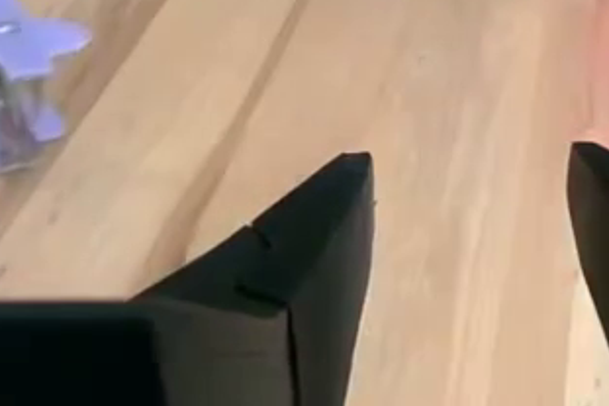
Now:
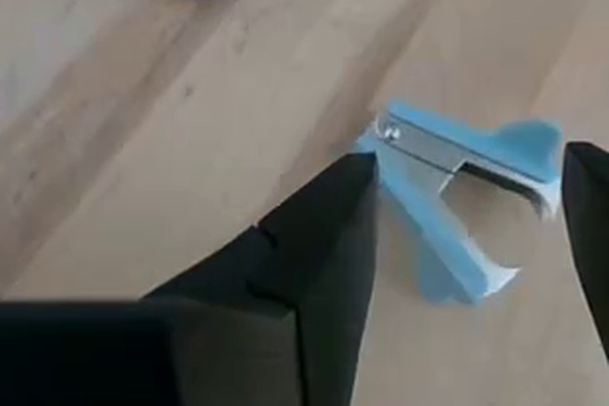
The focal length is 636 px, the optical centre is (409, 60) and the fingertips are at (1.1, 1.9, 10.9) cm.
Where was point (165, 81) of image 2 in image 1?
out of view
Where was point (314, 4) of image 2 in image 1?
[125, 165]
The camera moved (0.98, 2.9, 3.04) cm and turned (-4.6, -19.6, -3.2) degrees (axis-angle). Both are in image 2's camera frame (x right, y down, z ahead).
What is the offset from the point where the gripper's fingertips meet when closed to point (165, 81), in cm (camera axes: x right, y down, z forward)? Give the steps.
Same point in image 1: out of view, so can't triangulate
Estimated depth ≈ 16.5 cm
Right of the camera = (x - centre x) × depth / focal length = (165 - 409) × 16.5 / 636 = -6.3 cm
Down from the camera = (y - centre y) × depth / focal length = (81 - 60) × 16.5 / 636 = 0.5 cm
Offset = (right, down, depth) - fingertips = (-6.3, 0.5, 16.5) - (1.1, 1.9, 10.9) = (-7.4, -1.4, 5.6) cm
Would the fingertips close on that exact spot? no
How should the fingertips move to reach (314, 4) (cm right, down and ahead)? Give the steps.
Same point in image 1: (125, 165)
Lens distortion: small
With the camera's turn undone = (125, 165) rotated by (4.6, 19.6, 3.2) degrees = (357, 97)
Disparity in y = 97 - 4 = 93 px
Pixels from centre = 97 - 60 = 37 px
Depth = (focal length × move down - pixels from centre × move ahead) / disparity = (636 × 2.9 - 37 × 3.04) / 93 = (1844.4 - 112.48) / 93 = 1731.92 / 93 = 18.6 cm
Right of the camera = (x - centre x) × depth / focal length = (314 - 409) × 18.6 / 636 = -2.8 cm
Down from the camera = (y - centre y) × depth / focal length = (4 - 60) × 18.6 / 636 = -1.6 cm
Offset = (right, down, depth) - fingertips = (-2.8, -1.6, 18.6) - (1.1, 1.9, 10.9) = (-3.9, -3.5, 7.7) cm
Would the fingertips close on that exact spot? no
